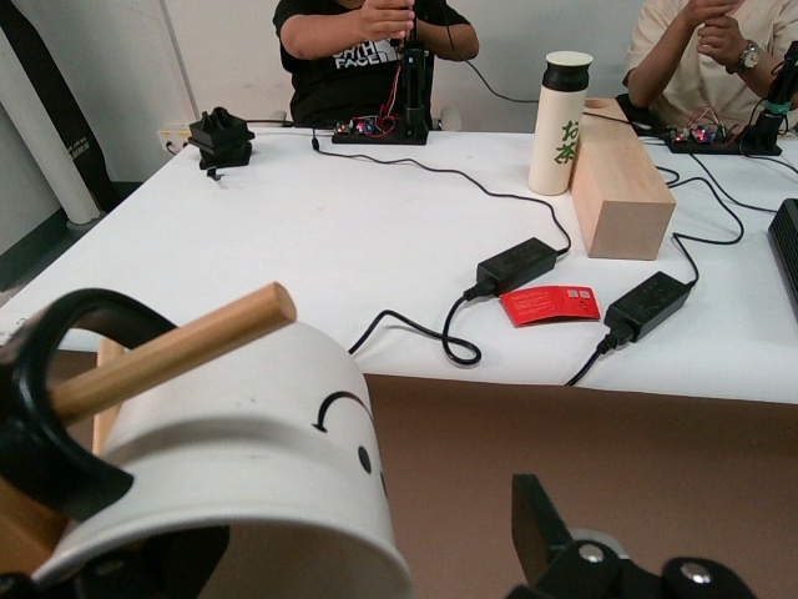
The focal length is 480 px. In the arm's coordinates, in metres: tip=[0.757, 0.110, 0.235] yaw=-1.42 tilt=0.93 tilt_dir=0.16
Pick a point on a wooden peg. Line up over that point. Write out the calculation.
Wooden peg: at (175, 350)
Where the gripper would land: (372, 487)
Error right in the picture ≈ -0.038 m
Error up in the picture ≈ -0.008 m (as if seen from straight overhead; perspective puts the point's pixel above the landing spot)
Picture right, in the arm's axes = (cos(yaw), sin(yaw)) = (cos(-1.42), sin(-1.42)) = (0.150, -0.989)
Picture up, in the arm's axes = (-sin(yaw), cos(yaw)) = (0.989, 0.150)
Move = error right × picture right + error up × picture up = -0.038 × (0.150, -0.989) + (-0.008) × (0.989, 0.150) = (-0.014, 0.036) m
Target = tip + move = (0.757, 0.110) + (-0.014, 0.036) = (0.743, 0.146) m
Length of the move = √((-0.014)² + 0.036²) = 0.039 m
Lined up already (within 0.02 m)? 0.039 ≥ 0.02, so no
